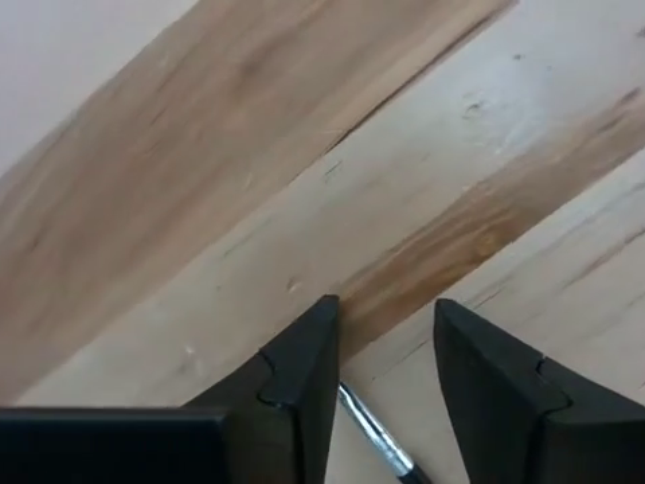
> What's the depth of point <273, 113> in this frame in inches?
3.6 inches
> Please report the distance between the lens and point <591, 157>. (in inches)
3.5 inches
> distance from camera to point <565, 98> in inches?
3.5 inches
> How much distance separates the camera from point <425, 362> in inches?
4.0 inches
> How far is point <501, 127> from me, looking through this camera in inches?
3.6 inches
